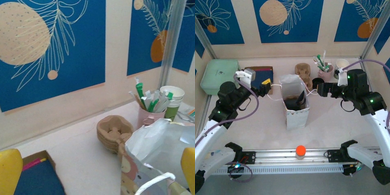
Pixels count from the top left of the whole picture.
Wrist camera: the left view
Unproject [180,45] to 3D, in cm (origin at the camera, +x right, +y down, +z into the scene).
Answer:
(41.9, -26.5, 80.1)

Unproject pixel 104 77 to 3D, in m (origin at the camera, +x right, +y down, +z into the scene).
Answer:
(0.029, -0.090, 0.702)

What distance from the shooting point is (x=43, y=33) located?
500 mm

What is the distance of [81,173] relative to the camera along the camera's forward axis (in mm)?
470

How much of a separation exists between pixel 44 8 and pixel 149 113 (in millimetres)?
464

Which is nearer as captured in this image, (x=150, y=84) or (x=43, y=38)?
(x=43, y=38)

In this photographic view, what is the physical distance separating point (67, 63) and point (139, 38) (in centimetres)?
35.6

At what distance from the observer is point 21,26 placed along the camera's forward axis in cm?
45.9

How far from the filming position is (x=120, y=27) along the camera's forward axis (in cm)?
63.8

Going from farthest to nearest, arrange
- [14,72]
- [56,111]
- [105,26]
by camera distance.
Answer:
[56,111], [105,26], [14,72]

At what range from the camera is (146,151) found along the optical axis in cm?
26.7

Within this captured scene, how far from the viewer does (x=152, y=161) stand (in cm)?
30.5

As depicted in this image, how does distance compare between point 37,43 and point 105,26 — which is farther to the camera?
point 105,26

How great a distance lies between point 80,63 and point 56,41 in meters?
0.122

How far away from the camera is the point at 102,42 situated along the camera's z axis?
624 millimetres

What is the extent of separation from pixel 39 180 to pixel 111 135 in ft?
0.826

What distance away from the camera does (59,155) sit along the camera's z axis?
529 millimetres

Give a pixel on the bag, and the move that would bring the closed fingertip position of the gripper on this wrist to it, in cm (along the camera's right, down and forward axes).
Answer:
(162, 140), offset (11.4, 4.1, 19.0)
